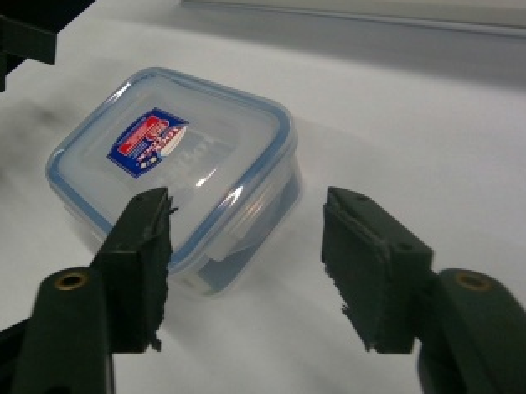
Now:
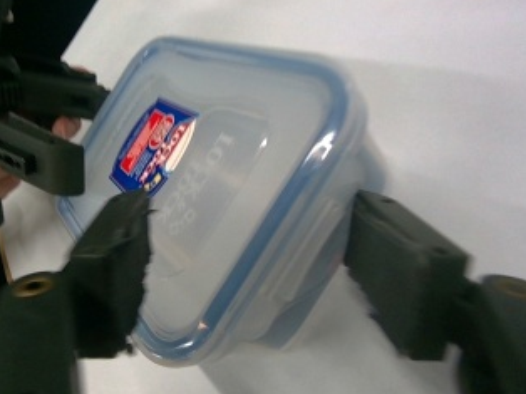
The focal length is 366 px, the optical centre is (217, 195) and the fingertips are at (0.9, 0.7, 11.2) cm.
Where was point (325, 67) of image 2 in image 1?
[279, 109]
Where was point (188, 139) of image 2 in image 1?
[180, 137]
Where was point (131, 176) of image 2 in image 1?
[129, 157]
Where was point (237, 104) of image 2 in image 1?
[219, 119]
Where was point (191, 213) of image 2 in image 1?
[181, 182]
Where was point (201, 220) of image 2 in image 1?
[188, 187]
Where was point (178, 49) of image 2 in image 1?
[172, 78]
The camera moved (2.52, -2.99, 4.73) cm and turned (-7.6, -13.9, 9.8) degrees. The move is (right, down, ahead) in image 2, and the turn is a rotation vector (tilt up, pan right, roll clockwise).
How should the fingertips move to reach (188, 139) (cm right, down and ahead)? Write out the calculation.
In image 1: (180, 137)
Lens distortion: small
Corrected for the turn = (180, 137) rotated by (7.6, 13.9, -9.8) degrees = (255, 85)
Shift in x = 255 - 188 = 67 px
Pixels from centre = 255 - 217 = 38 px
Depth = (focal length * move right - pixels from centre * move ahead) / shift = (366 * 2.52 - 38 * 4.73) / 67 = (922.32 - 179.74) / 67 = 742.58 / 67 = 11.1 cm
Right of the camera = (x - centre x) * depth / focal length = (188 - 217) * 11.1 / 366 = -0.9 cm
Down from the camera = (y - centre y) * depth / focal length = (139 - 195) * 11.1 / 366 = -1.7 cm
From the fingertips = (right, down, depth) - fingertips = (-0.9, -1.7, 11.1) - (0.9, 0.7, 11.2) = (-1.8, -2.4, -0.1) cm
Would closing now pinch that exact spot? no
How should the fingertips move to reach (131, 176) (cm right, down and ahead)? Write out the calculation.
In image 1: (129, 157)
Lens distortion: small
Corrected for the turn = (129, 157) rotated by (7.6, 13.9, -9.8) degrees = (209, 117)
Shift in x = 209 - 131 = 78 px
Pixels from centre = 209 - 217 = -8 px
Depth = (focal length * move right - pixels from centre * move ahead) / shift = (366 * 2.52 - (-8) * 4.73) / 78 = (922.32 - (-37.84)) / 78 = 960.16 / 78 = 12.3 cm
Right of the camera = (x - centre x) * depth / focal length = (131 - 217) * 12.3 / 366 = -2.9 cm
Down from the camera = (y - centre y) * depth / focal length = (176 - 195) * 12.3 / 366 = -0.6 cm
From the fingertips = (right, down, depth) - fingertips = (-2.9, -0.6, 12.3) - (0.9, 0.7, 11.2) = (-3.8, -1.3, 1.1) cm
Would closing now pinch that exact spot? maybe
